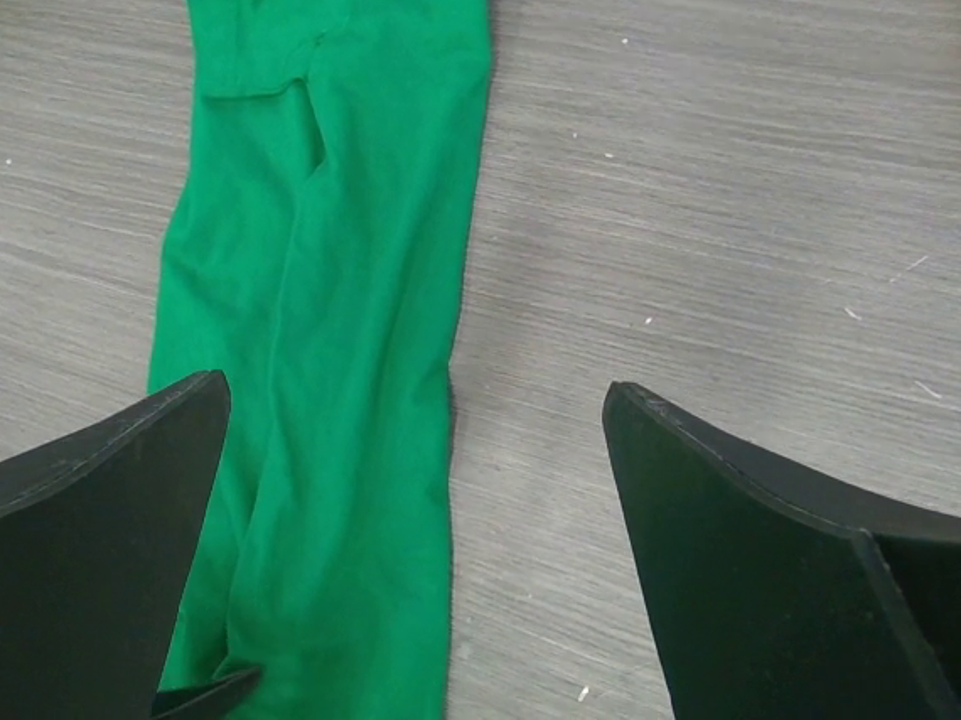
Question: Does the TCP fall short of the green cloth at <314, 248> after 10 centimetres along its heading?
[A] No
[B] Yes
Answer: [B] Yes

Question: How far to the left or right of where the gripper is pointing is the green cloth at <314, 248>?
[A] right 5.9 centimetres
[B] left 5.9 centimetres
Answer: [B] left 5.9 centimetres

